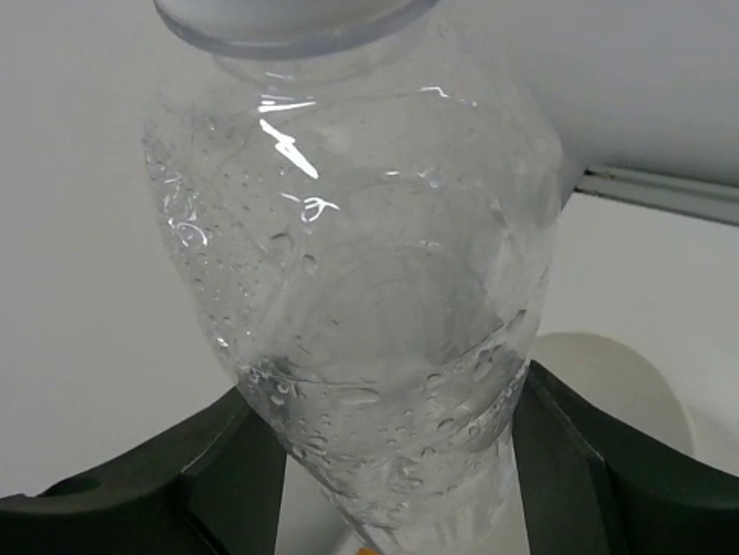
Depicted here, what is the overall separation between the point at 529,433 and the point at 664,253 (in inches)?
23.16

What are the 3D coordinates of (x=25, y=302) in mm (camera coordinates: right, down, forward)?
(-343, 25, 623)

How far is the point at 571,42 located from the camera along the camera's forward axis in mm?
620

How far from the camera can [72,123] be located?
0.60m

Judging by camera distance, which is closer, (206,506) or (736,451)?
(206,506)

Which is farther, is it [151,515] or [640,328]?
[640,328]

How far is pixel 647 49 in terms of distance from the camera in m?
0.55

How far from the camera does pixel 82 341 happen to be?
0.65 m

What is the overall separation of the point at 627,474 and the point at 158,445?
0.224 ft

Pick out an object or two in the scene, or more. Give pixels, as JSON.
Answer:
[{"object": "clear bottle", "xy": [356, 264]}]

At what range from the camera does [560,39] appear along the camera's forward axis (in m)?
0.63

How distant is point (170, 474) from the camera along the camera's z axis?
8.1 cm

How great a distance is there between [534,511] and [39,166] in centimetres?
60.7

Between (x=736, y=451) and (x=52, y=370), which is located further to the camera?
(x=52, y=370)

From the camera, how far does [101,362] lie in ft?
2.20

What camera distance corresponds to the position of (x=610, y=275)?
2.202ft

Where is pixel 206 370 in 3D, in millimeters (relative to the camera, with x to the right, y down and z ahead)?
(-192, 110, 727)
